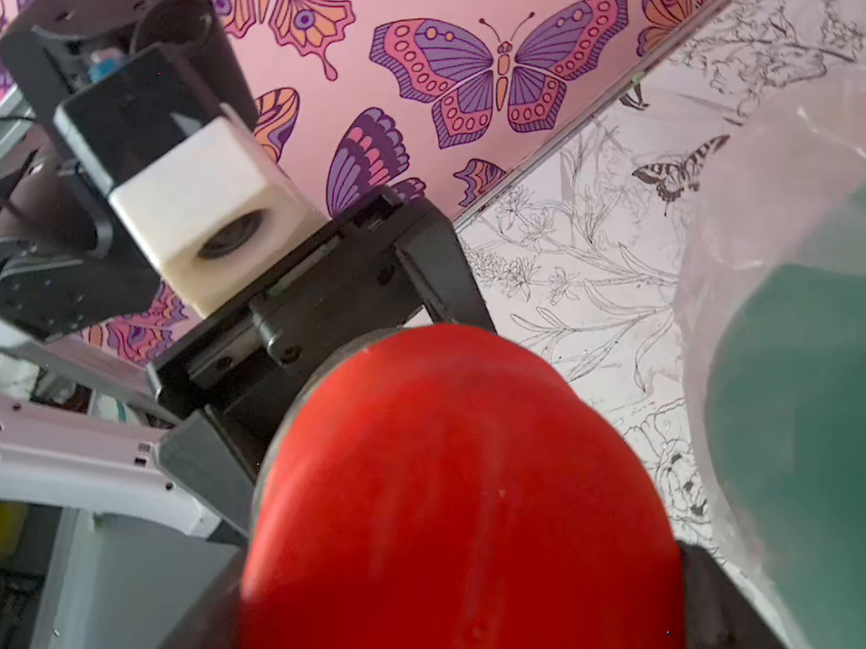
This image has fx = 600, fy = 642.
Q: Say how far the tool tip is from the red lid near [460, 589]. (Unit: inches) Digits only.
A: 0.6
